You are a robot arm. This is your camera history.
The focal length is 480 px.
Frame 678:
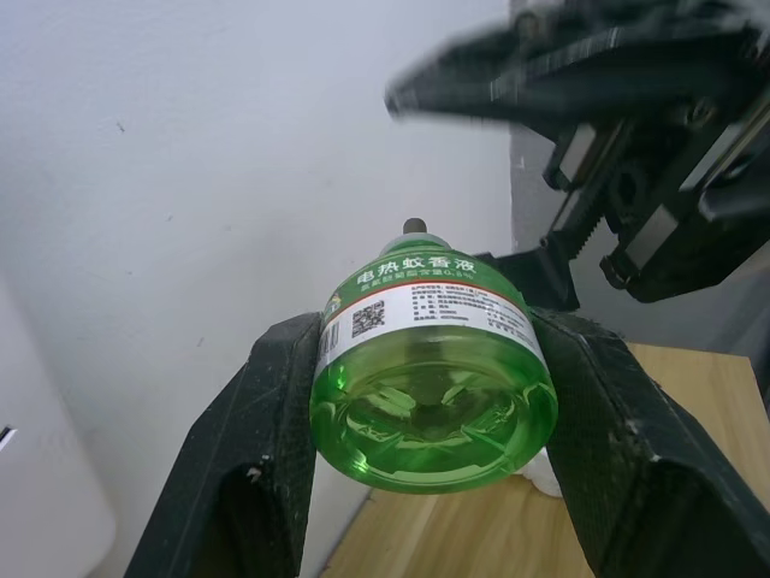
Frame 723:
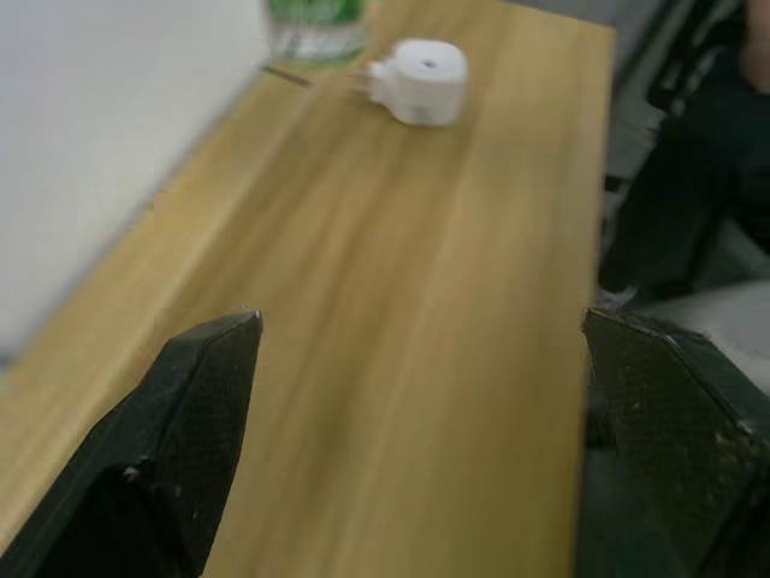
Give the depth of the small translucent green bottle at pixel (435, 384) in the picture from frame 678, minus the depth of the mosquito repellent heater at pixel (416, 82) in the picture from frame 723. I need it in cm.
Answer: -27.3 cm
